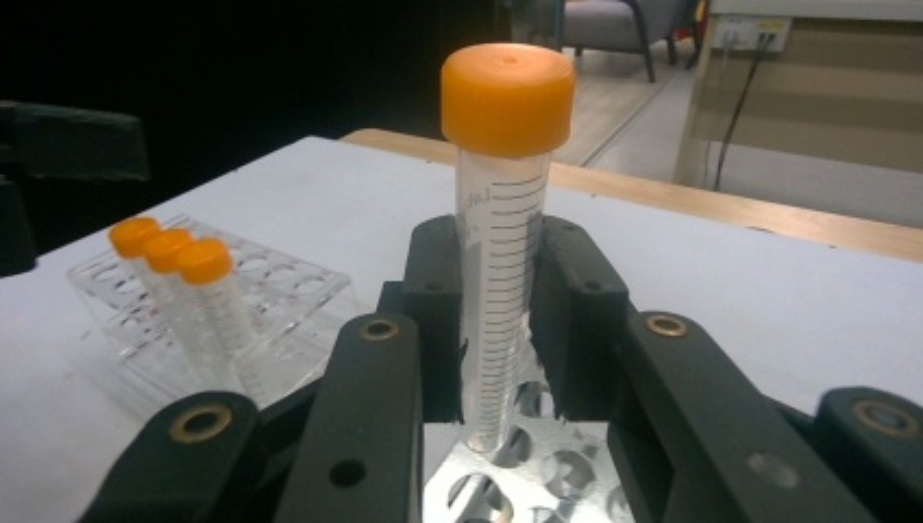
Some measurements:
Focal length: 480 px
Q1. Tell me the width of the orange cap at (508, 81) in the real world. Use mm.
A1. 18 mm

